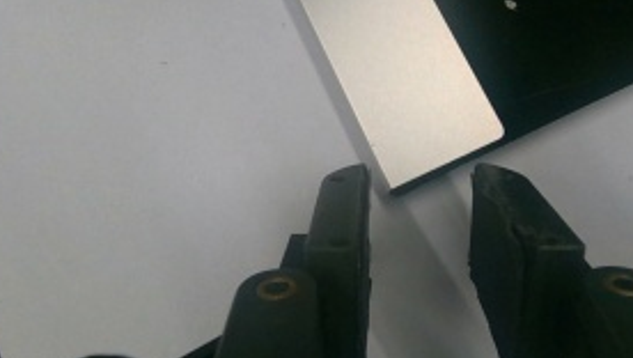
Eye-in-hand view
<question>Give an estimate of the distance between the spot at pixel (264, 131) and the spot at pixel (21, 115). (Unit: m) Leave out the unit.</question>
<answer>0.059</answer>
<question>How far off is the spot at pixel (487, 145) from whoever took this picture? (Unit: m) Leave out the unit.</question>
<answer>0.113</answer>
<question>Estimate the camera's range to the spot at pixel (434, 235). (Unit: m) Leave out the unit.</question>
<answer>0.111</answer>
